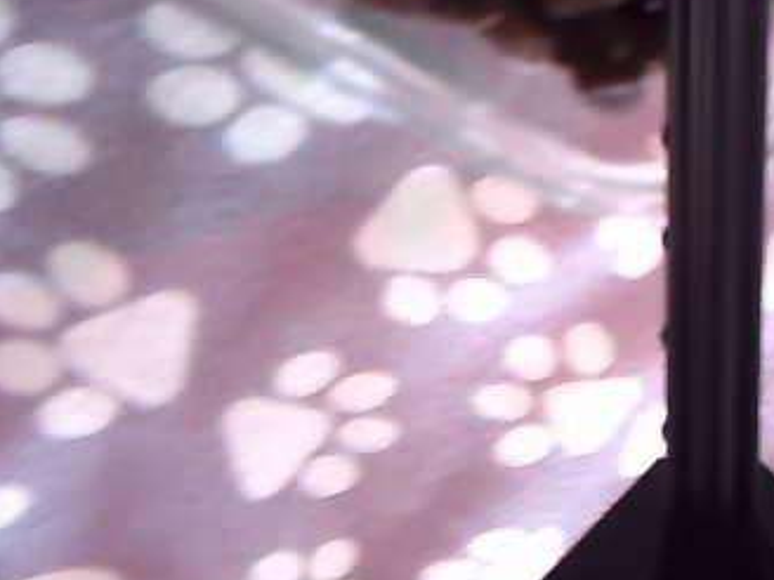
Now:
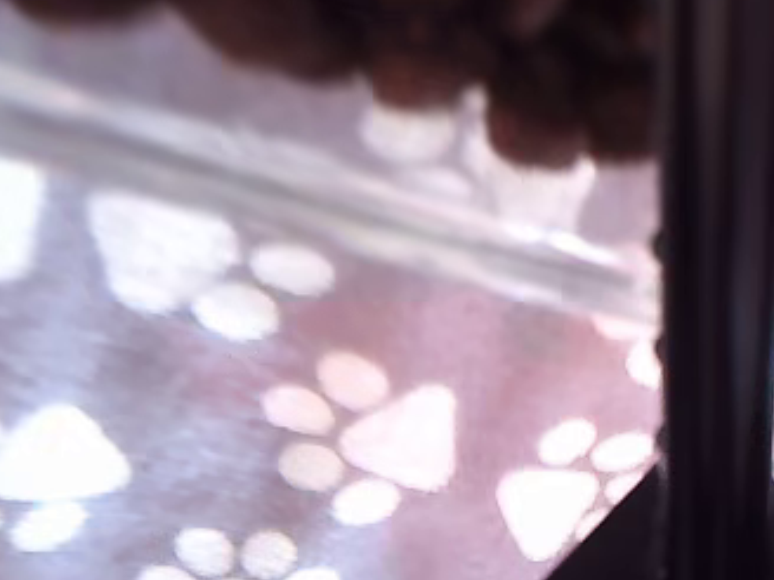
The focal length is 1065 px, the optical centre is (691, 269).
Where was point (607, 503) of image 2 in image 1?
[343, 447]
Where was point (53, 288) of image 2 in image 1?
out of view
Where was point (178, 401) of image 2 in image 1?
out of view
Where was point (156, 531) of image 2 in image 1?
out of view
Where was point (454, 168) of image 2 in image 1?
[238, 65]
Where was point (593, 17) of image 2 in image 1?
out of view
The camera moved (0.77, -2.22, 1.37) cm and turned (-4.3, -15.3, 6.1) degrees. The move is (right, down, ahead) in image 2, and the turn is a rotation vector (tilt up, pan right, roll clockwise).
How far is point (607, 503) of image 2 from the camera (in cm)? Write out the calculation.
Match in image 1: (343, 447)
Lens distortion: small
With the camera's turn undone = (343, 447) rotated by (4.3, 15.3, -6.1) degrees = (656, 378)
Disparity in y = 378 - 503 = -125 px
Pixels from centre = 378 - 269 = 109 px
Depth = (focal length × move down - pixels from centre × move ahead) / disparity = (1065 × (-2.22) - 109 × 1.37) / (-125) = (-2364.3 - 149.33) / (-125) = -2513.63 / (-125) = 20.1 cm
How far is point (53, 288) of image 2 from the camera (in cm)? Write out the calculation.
Match in image 1: out of view, so can't triangulate
Depth by eye ≈ 14.9 cm
